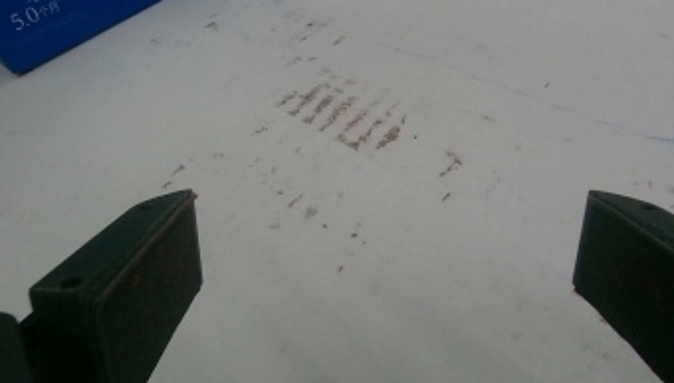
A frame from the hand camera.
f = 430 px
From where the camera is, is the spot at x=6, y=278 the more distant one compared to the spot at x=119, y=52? No
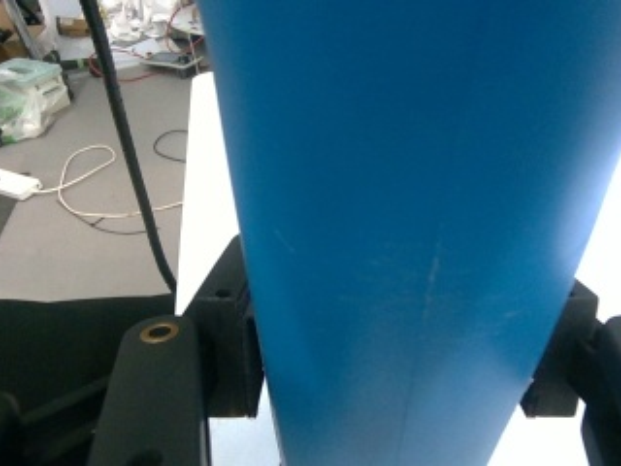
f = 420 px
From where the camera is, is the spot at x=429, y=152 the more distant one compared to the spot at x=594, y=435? No
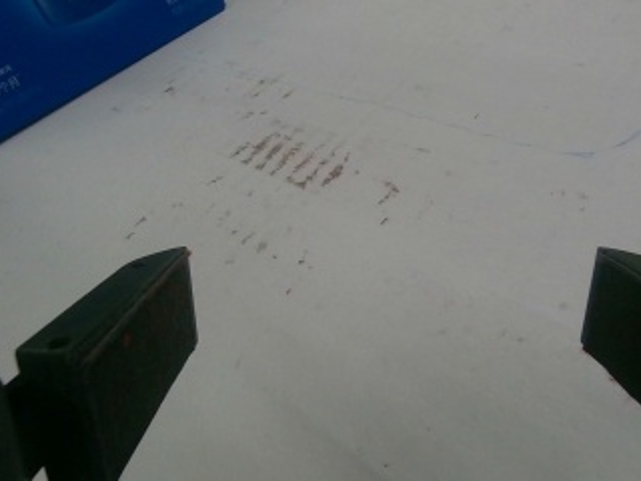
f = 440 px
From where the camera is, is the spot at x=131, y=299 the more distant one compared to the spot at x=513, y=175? No
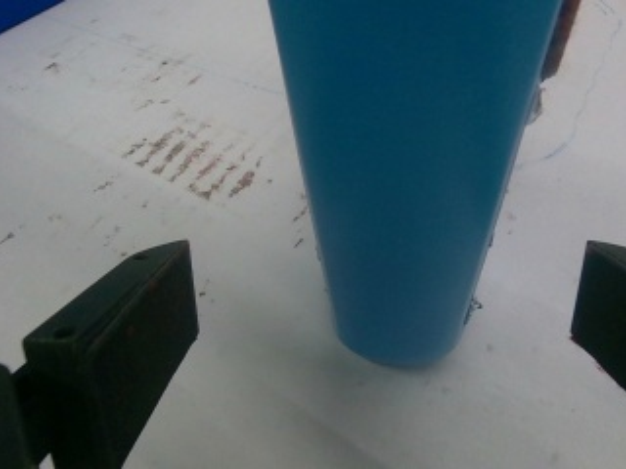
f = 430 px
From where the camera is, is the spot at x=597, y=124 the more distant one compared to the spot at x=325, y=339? Yes
